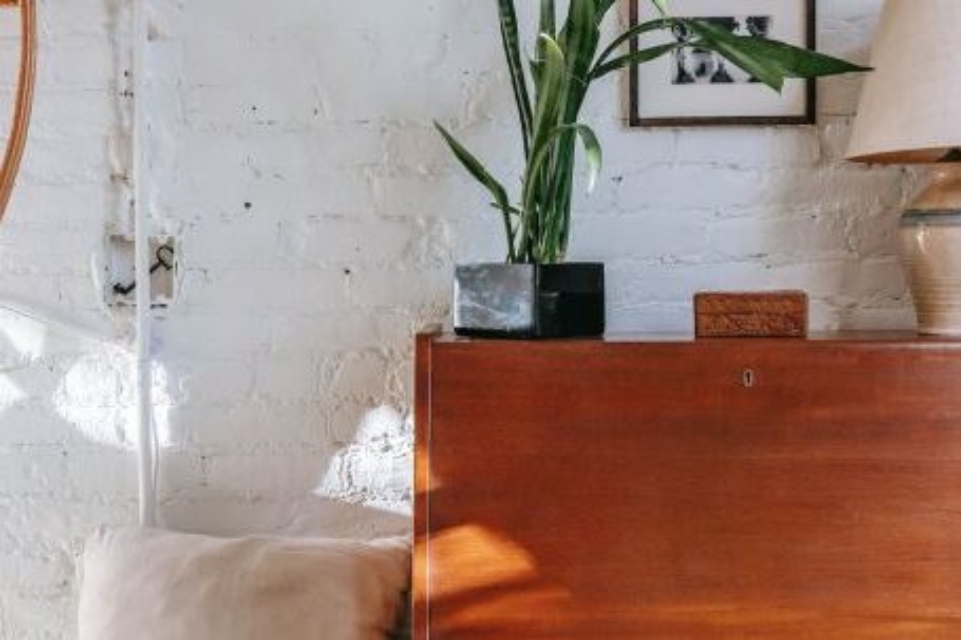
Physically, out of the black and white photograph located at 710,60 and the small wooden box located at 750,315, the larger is the black and white photograph.
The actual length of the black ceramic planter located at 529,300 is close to 0.2 m.
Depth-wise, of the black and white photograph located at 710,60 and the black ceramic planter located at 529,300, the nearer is the black ceramic planter.
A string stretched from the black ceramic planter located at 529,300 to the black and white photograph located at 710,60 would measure 0.5 m.
